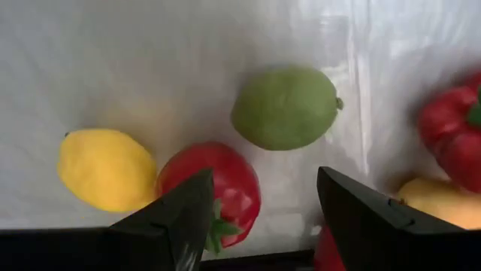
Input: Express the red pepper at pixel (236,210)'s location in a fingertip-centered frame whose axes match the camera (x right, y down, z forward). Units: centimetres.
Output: (-1.5, 2.4, 3.1)
